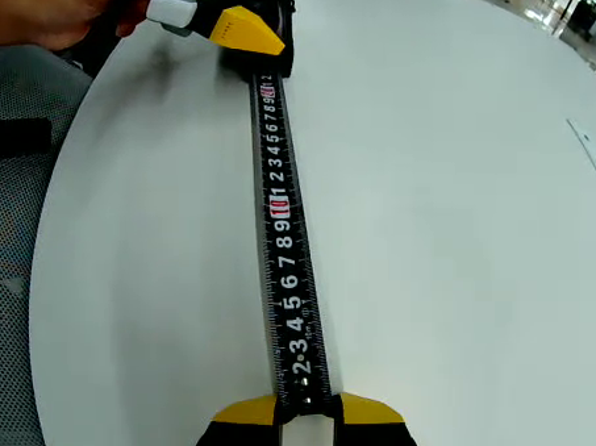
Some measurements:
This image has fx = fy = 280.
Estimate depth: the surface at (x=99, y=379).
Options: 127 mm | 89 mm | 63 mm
127 mm
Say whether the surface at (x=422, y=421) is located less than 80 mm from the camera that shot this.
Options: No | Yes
No
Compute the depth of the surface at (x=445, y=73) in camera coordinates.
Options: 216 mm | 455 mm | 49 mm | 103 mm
216 mm
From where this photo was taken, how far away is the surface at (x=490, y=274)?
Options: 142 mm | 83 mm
142 mm
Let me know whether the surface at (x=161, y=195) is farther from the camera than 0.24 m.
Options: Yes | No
No
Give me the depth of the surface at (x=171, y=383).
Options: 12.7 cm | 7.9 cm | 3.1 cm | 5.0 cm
12.7 cm
